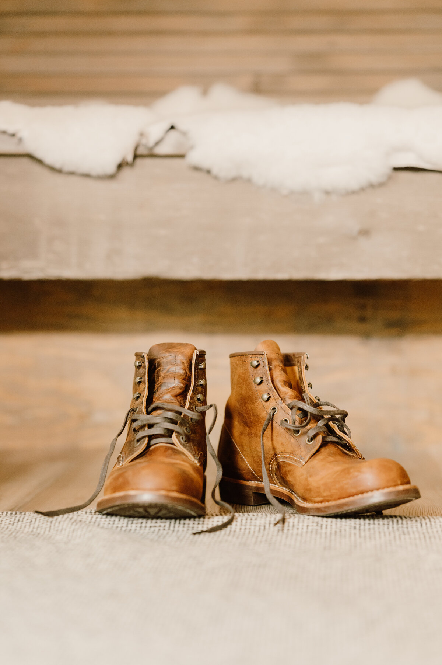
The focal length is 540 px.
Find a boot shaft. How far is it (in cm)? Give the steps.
Location: (258, 410)
Edges: (254, 479), (272, 354)
Span in the image = √((272 − 254)² + (479 − 354)²) = 126 px
True span ≈ 13.8 cm
Distance from the camera = focal length × true span ÷ span in the image = 540 × 13.8 ÷ 126 = 59.1 cm
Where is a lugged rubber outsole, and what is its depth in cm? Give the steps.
Location: (323, 507)
Edges: (221, 493), (418, 497)
Span in the image = √((418 − 221)² + (497 − 493)²) = 197 px
True span ≈ 18.5 cm
Distance from the camera = focal length × true span ÷ span in the image = 540 × 18.5 ÷ 197 = 50.7 cm
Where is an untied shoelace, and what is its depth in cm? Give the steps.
Location: (159, 434)
Edges: (35, 511), (213, 427)
Span in the image = √((213 − 35)² + (511 − 427)²) = 197 px
True span ≈ 19.8 cm
Distance from the camera = focal length × true span ÷ span in the image = 540 × 19.8 ÷ 197 = 54.3 cm
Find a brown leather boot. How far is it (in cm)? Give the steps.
Location: (298, 444)
Edges: (232, 387), (381, 509)
Span in the image = √((381 − 232)² + (509 − 387)²) = 193 px
True span ≈ 20.1 cm
Distance from the camera = focal length × true span ÷ span in the image = 540 × 20.1 ÷ 193 = 56.2 cm
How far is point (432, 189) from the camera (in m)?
0.65
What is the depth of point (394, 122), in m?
0.63
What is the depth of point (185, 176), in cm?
66.0
